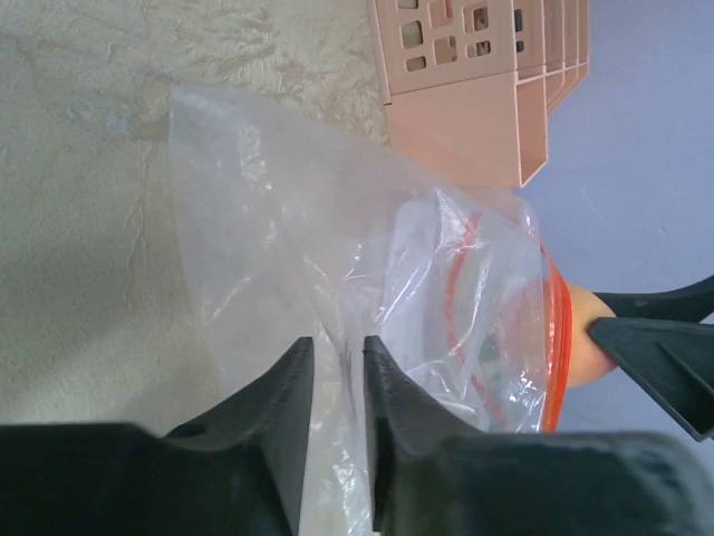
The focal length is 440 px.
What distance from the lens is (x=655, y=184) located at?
1.706 ft

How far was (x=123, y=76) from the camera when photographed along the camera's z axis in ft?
0.501

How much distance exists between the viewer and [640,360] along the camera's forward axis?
0.243 m

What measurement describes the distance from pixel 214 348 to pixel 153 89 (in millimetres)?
108

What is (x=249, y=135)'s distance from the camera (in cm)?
20.2

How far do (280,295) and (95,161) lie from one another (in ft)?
0.329

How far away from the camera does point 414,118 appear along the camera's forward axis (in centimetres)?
29.0

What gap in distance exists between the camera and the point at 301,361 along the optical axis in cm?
13.0

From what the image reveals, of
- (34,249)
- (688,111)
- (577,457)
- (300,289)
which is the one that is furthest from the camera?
(688,111)

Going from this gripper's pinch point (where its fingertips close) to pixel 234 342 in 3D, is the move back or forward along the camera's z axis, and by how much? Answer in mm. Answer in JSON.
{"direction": "forward", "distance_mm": 52}

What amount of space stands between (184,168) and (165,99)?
0.026 meters

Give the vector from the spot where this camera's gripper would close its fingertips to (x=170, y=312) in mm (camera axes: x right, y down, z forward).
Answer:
(-69, -9, 25)

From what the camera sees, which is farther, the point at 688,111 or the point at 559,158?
the point at 559,158

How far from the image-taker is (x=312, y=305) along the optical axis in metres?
0.228

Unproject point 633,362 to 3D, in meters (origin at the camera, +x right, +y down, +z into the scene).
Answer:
(0.154, 0.051, 0.244)

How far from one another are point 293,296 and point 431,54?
0.173 metres

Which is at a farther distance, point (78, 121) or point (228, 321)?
point (228, 321)

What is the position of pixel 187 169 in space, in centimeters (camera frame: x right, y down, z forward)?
(-7.1, -4.2, 17.6)

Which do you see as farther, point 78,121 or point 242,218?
point 242,218

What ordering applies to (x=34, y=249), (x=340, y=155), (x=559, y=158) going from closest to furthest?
(x=34, y=249) < (x=340, y=155) < (x=559, y=158)

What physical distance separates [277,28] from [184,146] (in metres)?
0.085

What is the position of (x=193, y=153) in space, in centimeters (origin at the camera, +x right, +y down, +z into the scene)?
(-7.0, -4.9, 17.8)

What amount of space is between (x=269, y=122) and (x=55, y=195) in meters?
0.103

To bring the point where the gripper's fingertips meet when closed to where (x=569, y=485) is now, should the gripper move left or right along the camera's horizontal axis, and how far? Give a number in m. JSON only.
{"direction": "right", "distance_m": 0.023}

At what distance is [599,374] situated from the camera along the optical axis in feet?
0.854

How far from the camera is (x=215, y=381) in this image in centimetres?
19.3

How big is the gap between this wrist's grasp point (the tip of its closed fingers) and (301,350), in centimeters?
1.4
